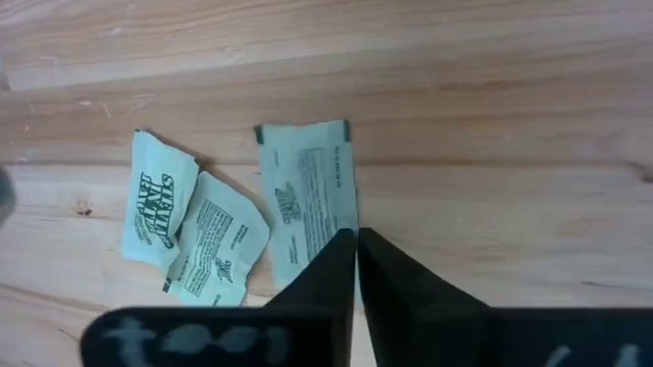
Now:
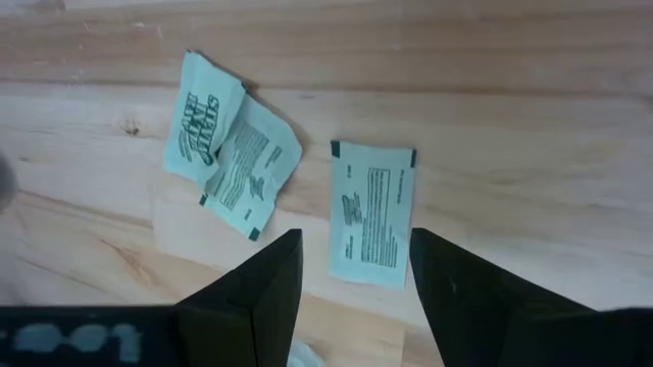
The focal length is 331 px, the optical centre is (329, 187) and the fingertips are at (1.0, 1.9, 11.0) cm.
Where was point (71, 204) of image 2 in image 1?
[21, 289]
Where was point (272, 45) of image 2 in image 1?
[225, 118]
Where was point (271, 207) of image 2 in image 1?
[242, 291]
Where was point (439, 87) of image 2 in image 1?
[404, 160]
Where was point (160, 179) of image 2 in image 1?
[118, 265]
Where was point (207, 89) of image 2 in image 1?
[160, 168]
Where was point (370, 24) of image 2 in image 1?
[324, 95]
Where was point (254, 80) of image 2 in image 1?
[208, 155]
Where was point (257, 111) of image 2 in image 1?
[217, 188]
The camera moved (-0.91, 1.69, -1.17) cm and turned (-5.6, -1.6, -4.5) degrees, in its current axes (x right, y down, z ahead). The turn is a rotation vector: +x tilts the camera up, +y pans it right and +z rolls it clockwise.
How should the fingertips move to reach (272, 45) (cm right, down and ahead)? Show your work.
In image 1: (225, 118)
Lens distortion: small
Corrected for the turn = (225, 118) rotated by (5.6, 1.6, 4.5) degrees = (240, 76)
Shift in x = 240 − 272 = -32 px
Pixels from centre = 240 − 329 = -89 px
Depth = (focal length × move right − pixels from centre × move ahead) / shift = (331 × (-0.91) − (-89) × (-1.17)) / (-32) = (-301.21 − 104.13) / (-32) = -405.34 / (-32) = 12.7 cm
Right of the camera = (x − centre x) × depth / focal length = (272 − 329) × 12.7 / 331 = -2.2 cm
Down from the camera = (y − centre y) × depth / focal length = (45 − 187) × 12.7 / 331 = -5.4 cm
Offset = (right, down, depth) − fingertips = (-2.2, -5.4, 12.7) − (1.0, 1.9, 11.0) = (-3.2, -7.3, 1.7) cm
Would closing now pinch that exact spot? no
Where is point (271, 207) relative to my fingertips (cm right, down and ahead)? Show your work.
In image 1: (242, 291)
Lens distortion: small
Corrected for the turn = (242, 291) rotated by (5.6, 1.6, 4.5) degrees = (247, 249)
Shift in y = 249 − 207 = 42 px
Pixels from centre = 249 − 187 = 62 px
Depth = (focal length × move down − pixels from centre × move ahead) / shift = (331 × 1.69 − 62 × (-1.17)) / 42 = (559.39 − (-72.54)) / 42 = 631.93 / 42 = 15.0 cm
Right of the camera = (x − centre x) × depth / focal length = (271 − 329) × 15.0 / 331 = -2.6 cm
Down from the camera = (y − centre y) × depth / focal length = (207 − 187) × 15.0 / 331 = 0.9 cm
Offset = (right, down, depth) − fingertips = (-2.6, 0.9, 15.0) − (1.0, 1.9, 11.0) = (-3.6, -1.0, 4.0) cm
Would closing now pinch that exact spot? no
